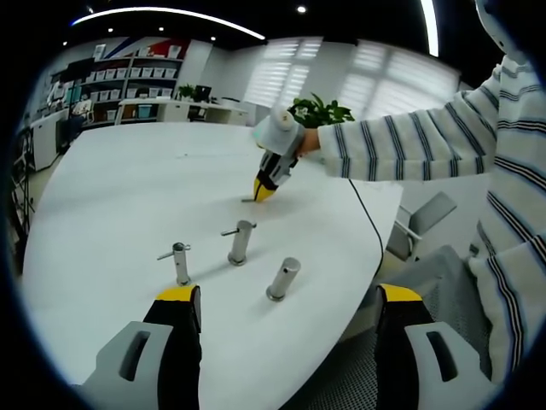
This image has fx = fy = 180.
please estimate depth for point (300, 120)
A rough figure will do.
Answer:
approximately 860 mm
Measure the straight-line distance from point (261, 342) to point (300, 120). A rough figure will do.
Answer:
approximately 934 mm
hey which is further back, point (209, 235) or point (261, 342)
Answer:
point (209, 235)
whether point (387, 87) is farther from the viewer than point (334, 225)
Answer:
yes
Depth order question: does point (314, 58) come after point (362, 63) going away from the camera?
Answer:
yes
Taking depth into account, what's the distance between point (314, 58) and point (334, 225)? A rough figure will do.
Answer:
approximately 3372 mm
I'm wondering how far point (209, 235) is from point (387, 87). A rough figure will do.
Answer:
approximately 2776 mm
